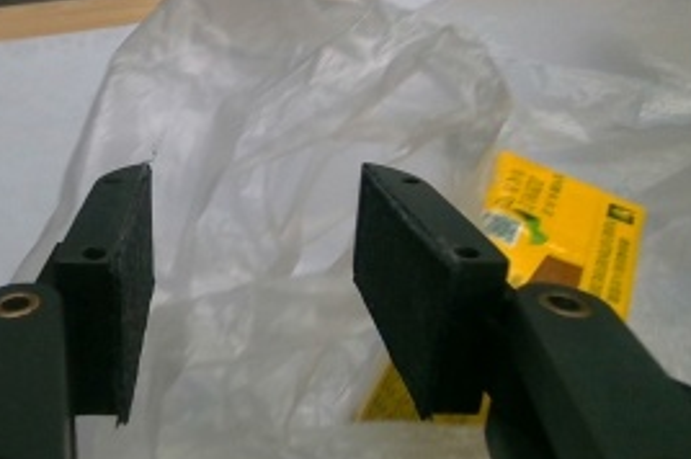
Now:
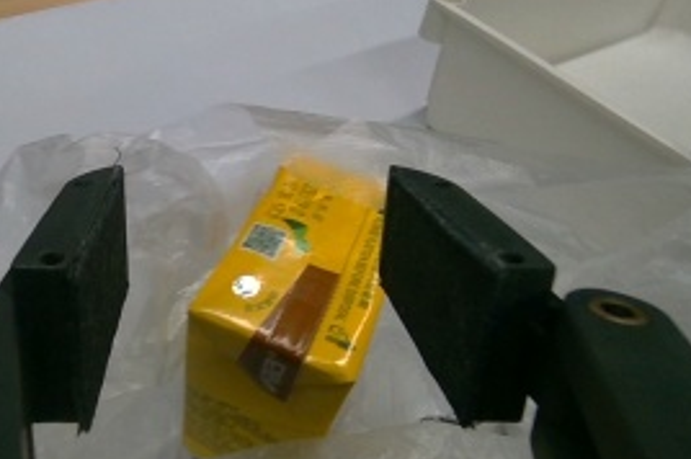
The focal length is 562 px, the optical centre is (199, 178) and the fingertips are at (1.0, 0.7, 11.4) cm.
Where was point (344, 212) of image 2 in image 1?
[575, 204]
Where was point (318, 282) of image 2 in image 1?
[560, 275]
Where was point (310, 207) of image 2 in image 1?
[540, 198]
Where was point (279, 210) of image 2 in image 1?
[510, 199]
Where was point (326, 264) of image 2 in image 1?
[566, 255]
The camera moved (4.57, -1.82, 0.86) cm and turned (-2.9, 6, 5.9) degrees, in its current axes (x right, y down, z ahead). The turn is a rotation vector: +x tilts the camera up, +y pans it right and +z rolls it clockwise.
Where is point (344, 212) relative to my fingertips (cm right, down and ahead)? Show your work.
Match in image 1: (575, 204)
Lens distortion: small
With the camera's turn undone = (575, 204) rotated by (2.9, -6, -5.9) degrees = (495, 141)
Disparity in x = 495 - 344 = 151 px
Pixels from centre = 495 - 199 = 296 px
Depth = (focal length · move right - pixels from centre · move ahead) / disparity = (562 · 4.57 - 296 · 0.86) / 151 = (2568.34 - 254.56) / 151 = 2313.78 / 151 = 15.3 cm
Right of the camera = (x - centre x) · depth / focal length = (344 - 199) · 15.3 / 562 = 3.9 cm
Down from the camera = (y - centre y) · depth / focal length = (212 - 178) · 15.3 / 562 = 0.9 cm
From the fingertips = (right, down, depth) - fingertips = (3.9, 0.9, 15.3) - (1.0, 0.7, 11.4) = (2.9, 0.2, 3.9) cm
If I closed now, would that point be between the fingertips? no
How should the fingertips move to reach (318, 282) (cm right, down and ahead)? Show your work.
Match in image 1: (560, 275)
Lens distortion: small
With the camera's turn undone = (560, 275) rotated by (2.9, -6, -5.9) degrees = (486, 209)
Disparity in x = 486 - 318 = 168 px
Pixels from centre = 486 - 199 = 287 px
Depth = (focal length · move right - pixels from centre · move ahead) / disparity = (562 · 4.57 - 287 · 0.86) / 168 = (2568.34 - 246.82) / 168 = 2321.52 / 168 = 13.8 cm
Right of the camera = (x - centre x) · depth / focal length = (318 - 199) · 13.8 / 562 = 2.9 cm
Down from the camera = (y - centre y) · depth / focal length = (282 - 178) · 13.8 / 562 = 2.6 cm
From the fingertips = (right, down, depth) - fingertips = (2.9, 2.6, 13.8) - (1.0, 0.7, 11.4) = (1.9, 1.9, 2.4) cm
If I closed now, would that point be between the fingertips? no
